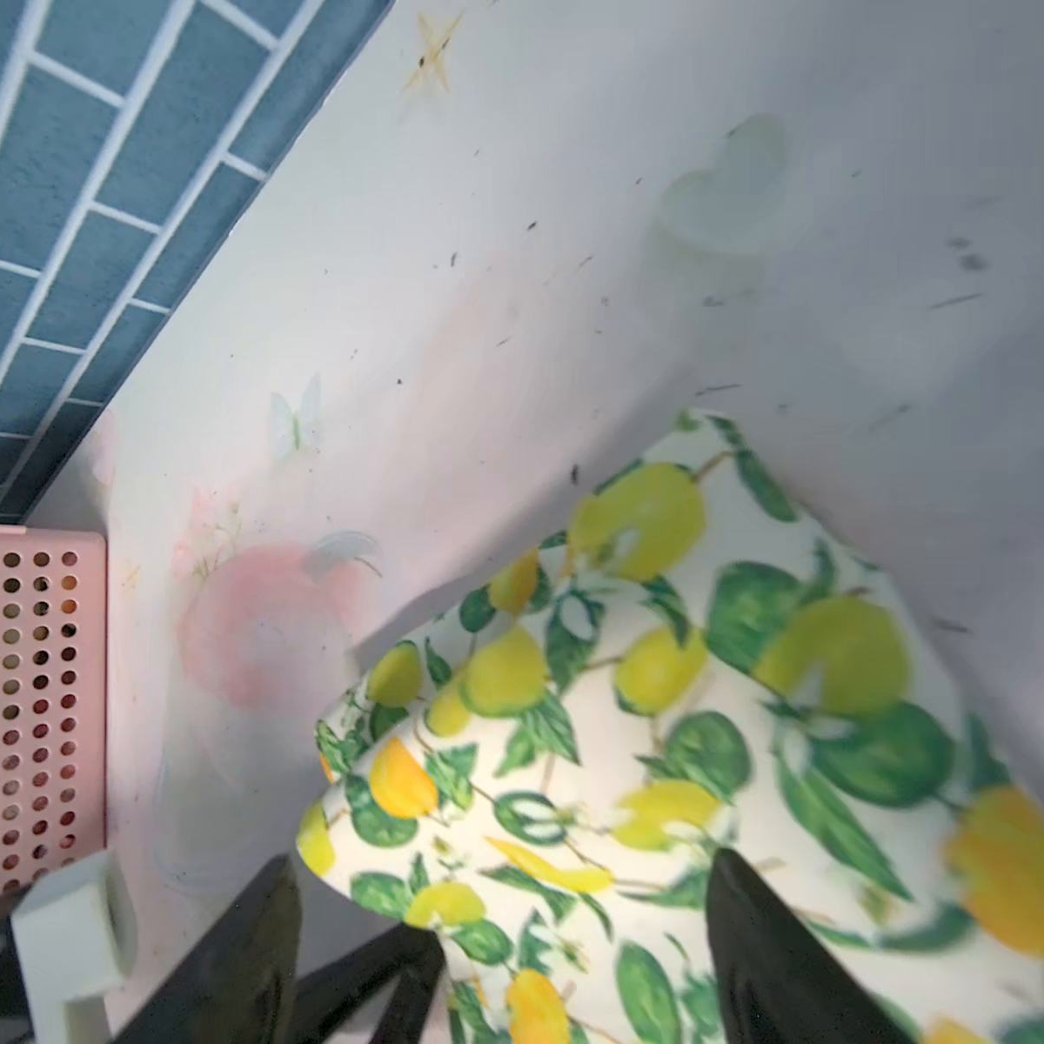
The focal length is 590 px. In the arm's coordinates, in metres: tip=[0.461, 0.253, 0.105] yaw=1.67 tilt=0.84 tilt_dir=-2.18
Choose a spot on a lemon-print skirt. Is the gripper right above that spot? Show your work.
Lemon-print skirt: pixel (685, 690)
Spot straight below the gripper: (637, 786)
Gap right in the picture: about 0.011 m
Gap up in the picture: about 0.022 m
Picture right, in the arm's axes = (cos(yaw), sin(yaw)) = (cos(1.67), sin(1.67)) = (-0.099, 0.995)
Picture up, in the arm's axes = (-sin(yaw), cos(yaw)) = (-0.995, -0.099)
Move = gap right * picture right + gap up * picture up = 0.011 * (-0.099, 0.995) + 0.022 * (-0.995, -0.099) = (-0.023, 0.009) m
New position = tip + move = (0.461, 0.253) + (-0.023, 0.009) = (0.438, 0.262) m
Length of the move = sqrt((-0.023)^2 + 0.009^2) = 0.025 m
Lined up (within 0.02 m)? 0.025 >= 0.02, so no
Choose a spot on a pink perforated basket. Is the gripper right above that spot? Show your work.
Pink perforated basket: pixel (23, 578)
Spot straight below the gripper: (637, 786)
Gap right in the picture: about -0.396 m
Gap up in the picture: about 0.041 m
Picture right, in the arm's axes = (cos(yaw), sin(yaw)) = (cos(1.67), sin(1.67)) = (-0.099, 0.995)
Picture up, in the arm's axes = (-sin(yaw), cos(yaw)) = (-0.995, -0.099)
Move = gap right * picture right + gap up * picture up = -0.396 * (-0.099, 0.995) + 0.041 * (-0.995, -0.099) = (-0.002, -0.398) m
New position = tip + move = (0.461, 0.253) + (-0.002, -0.398) = (0.459, -0.145) m
Length of the move = sqrt((-0.002)^2 + (-0.398)^2) = 0.398 m
Lined up (within 0.02 m)? 0.398 >= 0.02, so no
